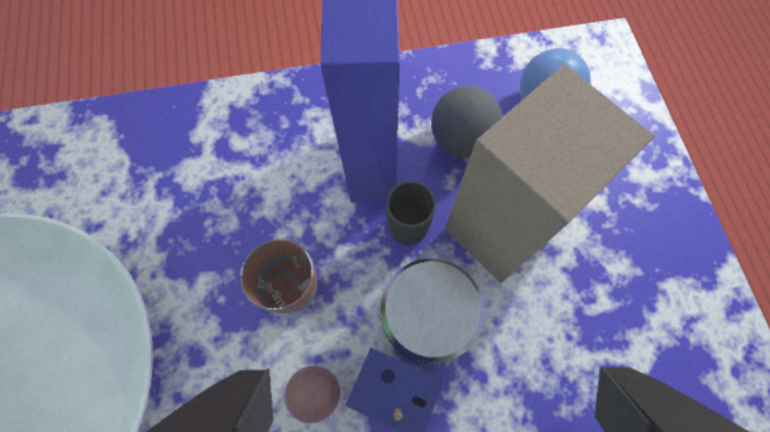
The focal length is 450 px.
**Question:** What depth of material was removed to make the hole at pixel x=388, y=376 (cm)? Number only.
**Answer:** 0.8

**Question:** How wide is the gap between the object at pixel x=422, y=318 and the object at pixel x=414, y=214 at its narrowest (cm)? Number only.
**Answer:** 2.1

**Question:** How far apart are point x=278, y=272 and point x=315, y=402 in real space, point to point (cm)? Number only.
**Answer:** 12.1

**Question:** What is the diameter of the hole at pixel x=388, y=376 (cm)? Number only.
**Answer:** 1.1

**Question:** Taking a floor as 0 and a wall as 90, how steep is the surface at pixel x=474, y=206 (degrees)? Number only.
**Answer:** 90

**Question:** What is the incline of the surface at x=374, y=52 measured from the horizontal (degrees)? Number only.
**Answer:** 0

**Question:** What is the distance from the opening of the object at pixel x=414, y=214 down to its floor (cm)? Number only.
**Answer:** 5.3

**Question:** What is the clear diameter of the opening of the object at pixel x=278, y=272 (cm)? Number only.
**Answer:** 5.3

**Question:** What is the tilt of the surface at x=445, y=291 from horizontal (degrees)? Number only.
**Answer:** 0

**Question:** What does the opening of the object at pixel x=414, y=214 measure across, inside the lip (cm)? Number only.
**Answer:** 3.7

